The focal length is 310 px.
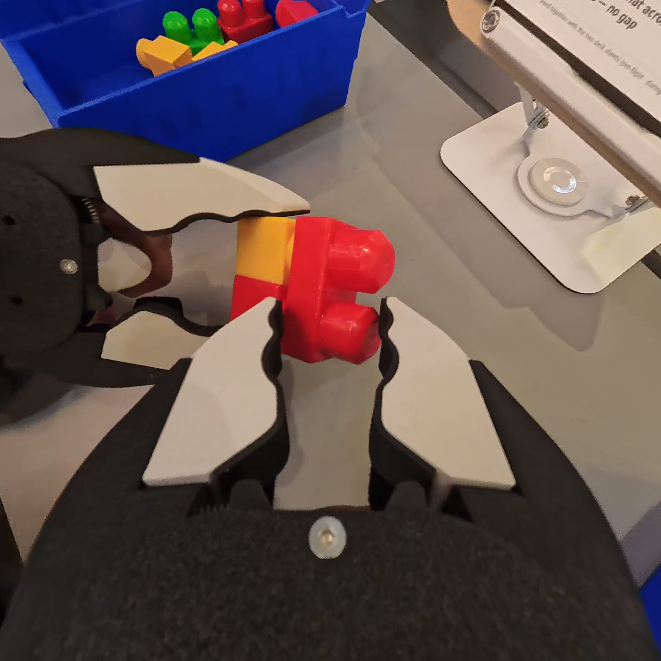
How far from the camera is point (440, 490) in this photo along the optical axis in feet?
0.208

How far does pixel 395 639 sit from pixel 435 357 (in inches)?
2.58

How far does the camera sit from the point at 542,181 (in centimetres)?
32.6

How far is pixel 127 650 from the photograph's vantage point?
4.0cm

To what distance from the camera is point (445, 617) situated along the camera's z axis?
0.139ft

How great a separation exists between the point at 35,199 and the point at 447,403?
160mm

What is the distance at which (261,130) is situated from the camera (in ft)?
1.043

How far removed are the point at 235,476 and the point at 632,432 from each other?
1.126 ft

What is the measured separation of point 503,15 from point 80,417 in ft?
1.391

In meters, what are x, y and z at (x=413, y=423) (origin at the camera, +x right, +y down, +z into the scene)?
(0.020, 0.022, 0.073)

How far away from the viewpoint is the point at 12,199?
113 millimetres

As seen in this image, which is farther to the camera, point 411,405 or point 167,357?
point 167,357

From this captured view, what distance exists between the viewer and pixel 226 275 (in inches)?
11.30

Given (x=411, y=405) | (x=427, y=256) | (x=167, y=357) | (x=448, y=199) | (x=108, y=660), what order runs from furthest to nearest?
(x=448, y=199) > (x=427, y=256) > (x=167, y=357) > (x=411, y=405) > (x=108, y=660)

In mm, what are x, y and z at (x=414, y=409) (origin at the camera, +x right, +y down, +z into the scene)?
(21, 19, 77)

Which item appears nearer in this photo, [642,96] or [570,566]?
[570,566]

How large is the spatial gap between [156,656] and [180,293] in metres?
0.276

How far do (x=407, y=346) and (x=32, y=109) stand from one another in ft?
1.610

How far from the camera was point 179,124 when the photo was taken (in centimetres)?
25.9

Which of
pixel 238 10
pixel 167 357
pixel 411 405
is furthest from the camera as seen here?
pixel 238 10

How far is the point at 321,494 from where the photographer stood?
23.6 centimetres

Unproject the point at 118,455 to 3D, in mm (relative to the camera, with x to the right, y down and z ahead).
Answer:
(-45, 26, 66)

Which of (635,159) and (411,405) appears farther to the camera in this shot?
(635,159)
